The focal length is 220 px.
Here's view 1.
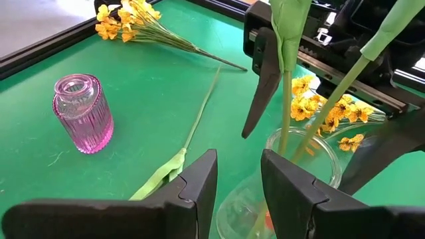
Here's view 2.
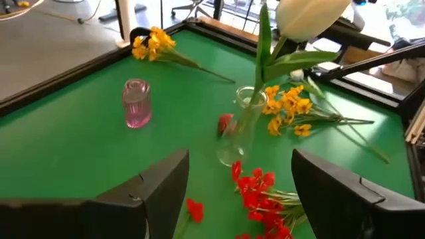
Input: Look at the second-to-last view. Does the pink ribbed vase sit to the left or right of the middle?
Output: left
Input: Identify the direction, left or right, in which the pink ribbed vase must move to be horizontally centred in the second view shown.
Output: right
